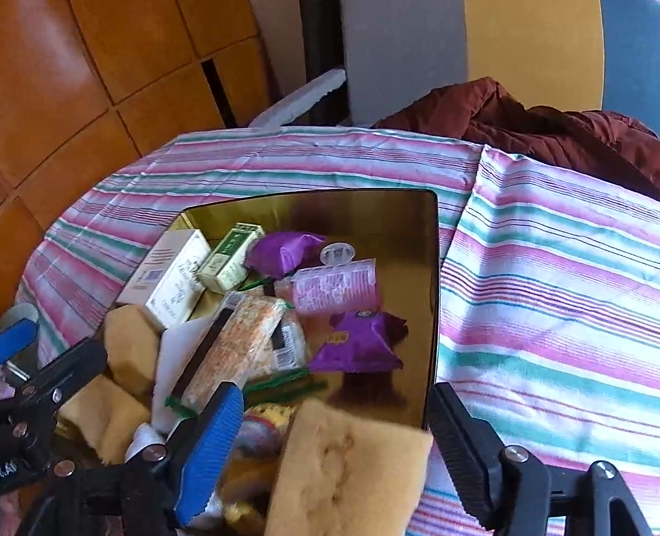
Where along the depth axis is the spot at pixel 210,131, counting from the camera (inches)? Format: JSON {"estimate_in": 26.4}
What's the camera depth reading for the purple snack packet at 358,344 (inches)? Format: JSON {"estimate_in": 7.9}
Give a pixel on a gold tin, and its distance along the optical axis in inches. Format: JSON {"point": [342, 212], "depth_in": 12.1}
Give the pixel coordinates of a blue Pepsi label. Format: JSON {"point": null}
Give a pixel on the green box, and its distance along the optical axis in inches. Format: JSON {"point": [229, 258], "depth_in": 11.8}
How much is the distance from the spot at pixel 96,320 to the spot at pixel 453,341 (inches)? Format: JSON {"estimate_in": 15.8}
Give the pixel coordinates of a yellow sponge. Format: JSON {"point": [347, 493]}
